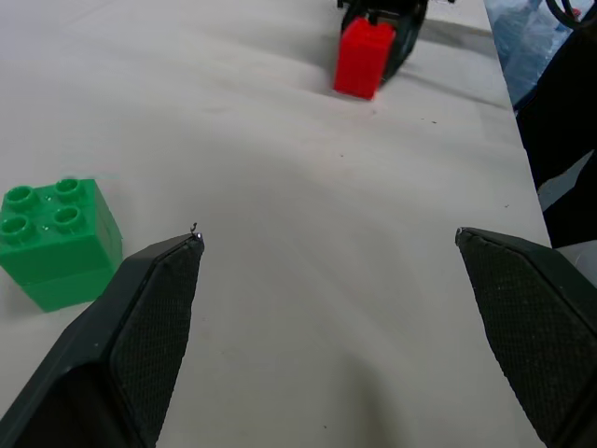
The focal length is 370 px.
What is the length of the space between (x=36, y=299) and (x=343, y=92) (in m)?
0.224

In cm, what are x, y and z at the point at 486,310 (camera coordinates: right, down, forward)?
(4.5, 2.0, 8.7)

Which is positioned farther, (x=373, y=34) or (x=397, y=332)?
(x=373, y=34)

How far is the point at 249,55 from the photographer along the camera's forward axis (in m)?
0.304

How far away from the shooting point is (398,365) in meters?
0.134

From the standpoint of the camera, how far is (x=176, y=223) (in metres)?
0.176

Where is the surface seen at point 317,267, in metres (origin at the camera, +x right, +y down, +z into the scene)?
(0.008, 0.019, 0.163)

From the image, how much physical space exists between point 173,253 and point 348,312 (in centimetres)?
8.7

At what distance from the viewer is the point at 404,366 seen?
0.134 m

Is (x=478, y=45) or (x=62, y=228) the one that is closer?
(x=62, y=228)

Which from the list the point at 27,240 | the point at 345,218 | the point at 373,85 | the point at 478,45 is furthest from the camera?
the point at 478,45

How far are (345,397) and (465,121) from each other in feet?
0.700

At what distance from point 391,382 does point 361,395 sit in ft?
0.039

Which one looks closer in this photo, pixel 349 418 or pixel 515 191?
pixel 349 418

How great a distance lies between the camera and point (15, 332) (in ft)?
0.472

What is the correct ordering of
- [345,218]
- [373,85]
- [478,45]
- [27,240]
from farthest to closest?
[478,45], [373,85], [345,218], [27,240]

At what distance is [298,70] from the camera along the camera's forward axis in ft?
0.956

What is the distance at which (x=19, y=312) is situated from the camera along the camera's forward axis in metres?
0.149

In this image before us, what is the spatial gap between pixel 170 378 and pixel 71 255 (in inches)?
3.02

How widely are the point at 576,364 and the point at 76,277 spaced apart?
0.149 m

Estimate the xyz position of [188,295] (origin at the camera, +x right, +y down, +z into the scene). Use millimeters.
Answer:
(-26, 17, 89)

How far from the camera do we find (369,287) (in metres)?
0.156

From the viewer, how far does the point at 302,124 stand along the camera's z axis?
24.2 cm
